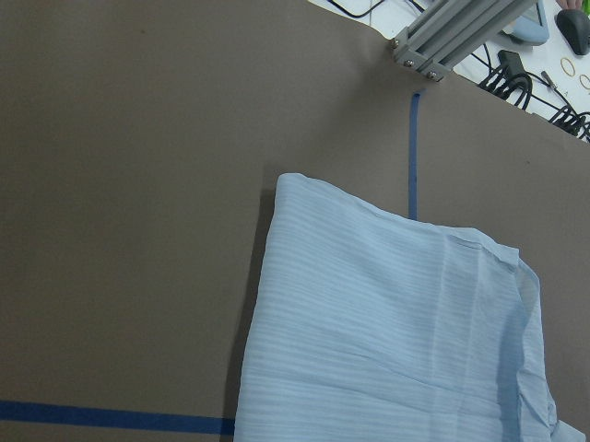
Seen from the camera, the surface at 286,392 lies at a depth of 31.0 cm.
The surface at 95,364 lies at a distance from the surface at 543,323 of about 43.7 cm.
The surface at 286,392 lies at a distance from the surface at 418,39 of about 36.3 cm.
